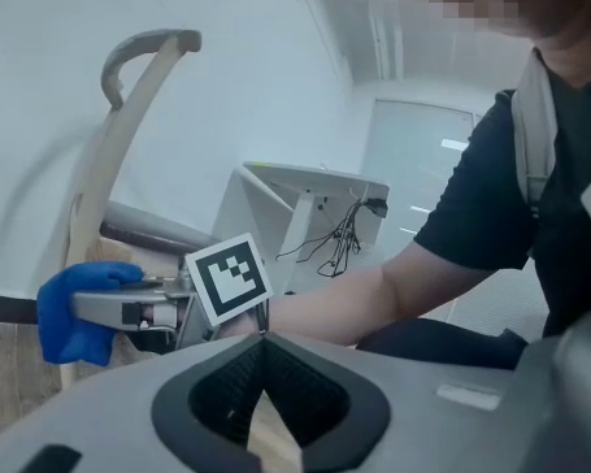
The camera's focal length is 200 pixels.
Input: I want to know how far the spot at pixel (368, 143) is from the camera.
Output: 193.5 cm
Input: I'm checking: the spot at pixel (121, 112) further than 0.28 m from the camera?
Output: No
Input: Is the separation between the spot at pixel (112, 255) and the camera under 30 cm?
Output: Yes
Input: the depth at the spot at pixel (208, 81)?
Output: 58.5 cm
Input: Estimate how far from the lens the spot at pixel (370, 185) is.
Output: 64.6 cm
